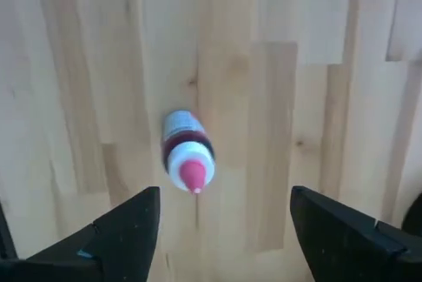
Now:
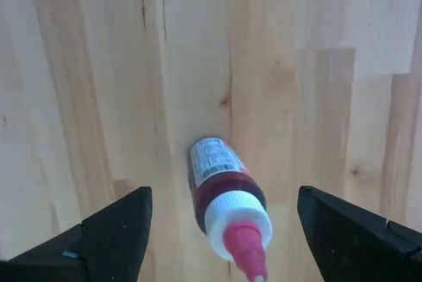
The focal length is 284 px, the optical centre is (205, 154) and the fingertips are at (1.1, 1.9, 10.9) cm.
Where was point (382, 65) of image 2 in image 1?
[319, 57]
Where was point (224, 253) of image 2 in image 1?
[180, 183]
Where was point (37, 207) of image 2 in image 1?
[39, 165]
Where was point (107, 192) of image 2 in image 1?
[96, 153]
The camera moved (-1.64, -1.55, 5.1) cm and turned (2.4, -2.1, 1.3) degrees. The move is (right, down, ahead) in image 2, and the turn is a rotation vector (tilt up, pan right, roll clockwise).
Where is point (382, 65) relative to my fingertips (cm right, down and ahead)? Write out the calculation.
Same point in image 1: (319, 57)
Lens distortion: small
Corrected for the turn = (319, 57) rotated by (-2.4, 2.1, -1.3) degrees = (328, 66)
Shift in x = 328 - 382 = -54 px
Pixels from centre = 328 - 205 = 123 px
Depth = (focal length * move right - pixels from centre * move ahead) / shift = (284 * (-1.64) - 123 * 5.1) / (-54) = (-465.76 - 627.3) / (-54) = -1093.06 / (-54) = 20.2 cm
Right of the camera = (x - centre x) * depth / focal length = (382 - 205) * 20.2 / 284 = 12.6 cm
Down from the camera = (y - centre y) * depth / focal length = (65 - 154) * 20.2 / 284 = -6.3 cm
From the fingertips = (right, down, depth) - fingertips = (12.6, -6.3, 20.2) - (1.1, 1.9, 10.9) = (11.5, -8.2, 9.3) cm
Would the fingertips close on that exact spot? no
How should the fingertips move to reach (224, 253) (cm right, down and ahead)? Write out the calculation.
Same point in image 1: (180, 183)
Lens distortion: small
Corrected for the turn = (180, 183) rotated by (-2.4, 2.1, -1.3) degrees = (191, 195)
Shift in y = 195 - 253 = -58 px
Pixels from centre = 195 - 154 = 41 px
Depth = (focal length * move down - pixels from centre * move ahead) / shift = (284 * (-1.55) - 41 * 5.1) / (-58) = (-440.2 - 209.1) / (-58) = -649.3 / (-58) = 11.2 cm
Right of the camera = (x - centre x) * depth / focal length = (224 - 205) * 11.2 / 284 = 0.7 cm
Down from the camera = (y - centre y) * depth / focal length = (253 - 154) * 11.2 / 284 = 3.9 cm
From the fingertips = (right, down, depth) - fingertips = (0.7, 3.9, 11.2) - (1.1, 1.9, 10.9) = (-0.4, 2.0, 0.3) cm
Would the fingertips close on that exact spot? no
